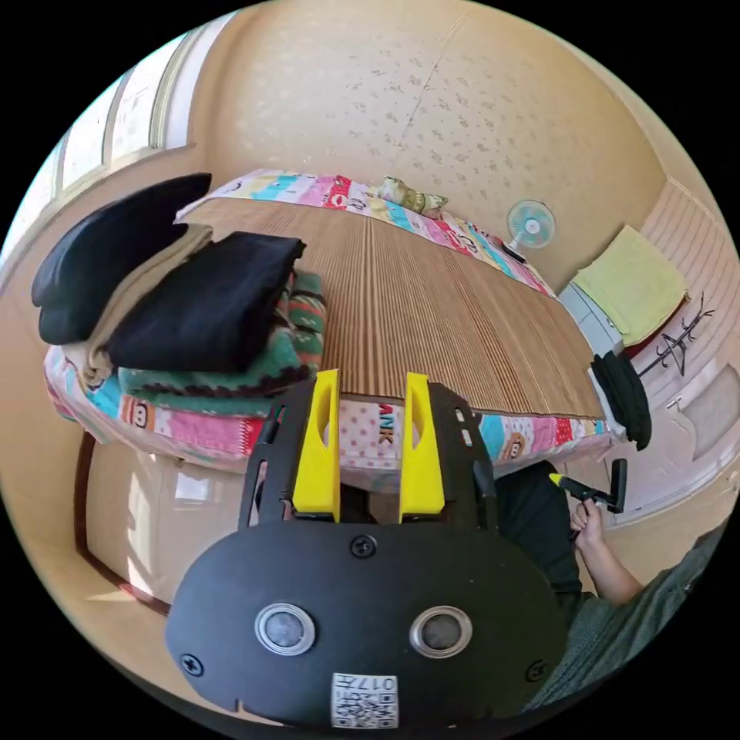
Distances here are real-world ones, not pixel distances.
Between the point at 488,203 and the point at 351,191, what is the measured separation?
119.6 cm

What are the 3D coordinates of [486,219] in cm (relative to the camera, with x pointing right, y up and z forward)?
(101.0, 141.7, 151.0)

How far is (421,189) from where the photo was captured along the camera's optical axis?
136.8cm

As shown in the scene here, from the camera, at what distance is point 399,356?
50.6 centimetres

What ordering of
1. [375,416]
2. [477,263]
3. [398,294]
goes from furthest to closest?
[477,263]
[398,294]
[375,416]

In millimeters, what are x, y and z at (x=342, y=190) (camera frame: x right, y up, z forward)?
(-210, 1220, 1117)

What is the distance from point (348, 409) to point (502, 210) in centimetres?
219.7

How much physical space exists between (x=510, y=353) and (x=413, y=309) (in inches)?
15.12

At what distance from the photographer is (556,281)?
1.875 metres

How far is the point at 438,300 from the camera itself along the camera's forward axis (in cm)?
70.2

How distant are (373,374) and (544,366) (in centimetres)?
73.1

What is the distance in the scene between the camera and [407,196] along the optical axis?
49.00 inches

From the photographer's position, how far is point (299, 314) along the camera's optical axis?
1.110 ft

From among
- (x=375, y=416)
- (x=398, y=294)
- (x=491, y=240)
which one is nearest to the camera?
(x=375, y=416)

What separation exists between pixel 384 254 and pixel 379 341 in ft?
1.491

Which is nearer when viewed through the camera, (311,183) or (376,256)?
(376,256)

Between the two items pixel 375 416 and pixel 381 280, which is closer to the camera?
pixel 375 416

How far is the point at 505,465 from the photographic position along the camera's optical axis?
503 mm

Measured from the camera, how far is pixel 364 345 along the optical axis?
48.9cm

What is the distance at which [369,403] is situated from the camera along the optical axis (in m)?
0.417

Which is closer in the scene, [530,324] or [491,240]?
[530,324]

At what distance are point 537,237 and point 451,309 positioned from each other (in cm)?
155.4

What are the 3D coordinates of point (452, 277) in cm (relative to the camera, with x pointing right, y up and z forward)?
(32.9, 41.9, 84.1)
